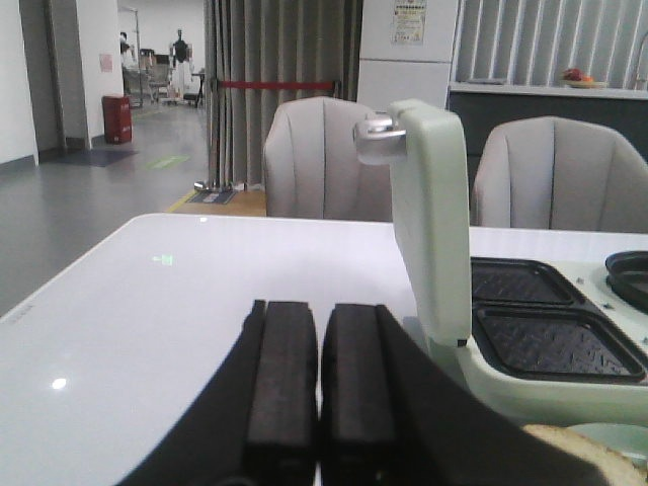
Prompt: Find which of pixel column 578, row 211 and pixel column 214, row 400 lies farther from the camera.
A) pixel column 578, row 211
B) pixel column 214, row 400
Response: A) pixel column 578, row 211

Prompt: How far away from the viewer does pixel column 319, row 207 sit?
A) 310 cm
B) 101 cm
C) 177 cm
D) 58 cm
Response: C) 177 cm

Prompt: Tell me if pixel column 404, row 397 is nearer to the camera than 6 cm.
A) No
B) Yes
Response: A) No

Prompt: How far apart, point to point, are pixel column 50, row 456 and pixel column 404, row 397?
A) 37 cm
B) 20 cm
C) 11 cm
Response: A) 37 cm

